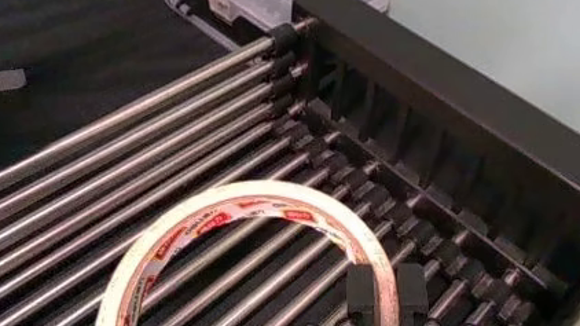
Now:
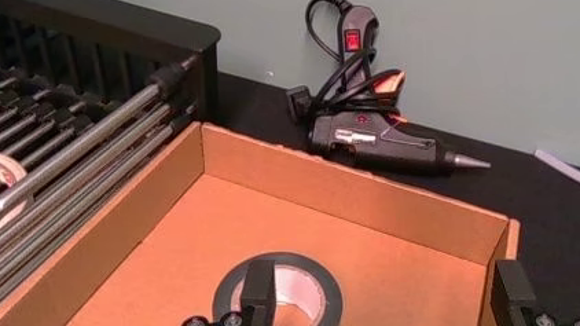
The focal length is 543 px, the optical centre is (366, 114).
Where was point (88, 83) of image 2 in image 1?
[436, 174]
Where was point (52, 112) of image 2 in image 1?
[389, 205]
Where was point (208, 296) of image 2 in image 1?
out of view
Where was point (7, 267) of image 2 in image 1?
out of view
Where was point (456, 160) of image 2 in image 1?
out of view
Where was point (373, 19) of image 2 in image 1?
out of view
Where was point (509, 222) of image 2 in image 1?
out of view
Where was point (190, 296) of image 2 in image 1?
out of view
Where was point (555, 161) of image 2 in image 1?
out of view
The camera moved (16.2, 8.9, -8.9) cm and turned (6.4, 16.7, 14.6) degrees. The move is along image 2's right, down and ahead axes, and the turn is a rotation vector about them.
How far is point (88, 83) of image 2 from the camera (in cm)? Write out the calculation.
In image 1: (436, 174)
Lens distortion: small
With the camera's turn undone = (436, 174) rotated by (-6.4, -16.7, -14.6) degrees = (299, 237)
Parallax in x = 299 - 88 = 211 px
Pixels from centre = 299 - 366 = -67 px
Depth = (focal length * move right - pixels from centre * move ahead) / parallax = (543 * 16.2 - (-67) * (-8.9)) / 211 = (8796.6 - 596.3) / 211 = 8200.3 / 211 = 38.9 cm
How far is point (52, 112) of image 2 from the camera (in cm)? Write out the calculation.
In image 1: (389, 205)
Lens distortion: small
With the camera's turn undone = (389, 205) rotated by (-6.4, -16.7, -14.6) degrees = (260, 283)
Parallax in x = 260 - 52 = 208 px
Pixels from centre = 260 - 366 = -106 px
Depth = (focal length * move right - pixels from centre * move ahead) / parallax = (543 * 16.2 - (-106) * (-8.9)) / 208 = (8796.6 - 943.4) / 208 = 7853.2 / 208 = 37.8 cm
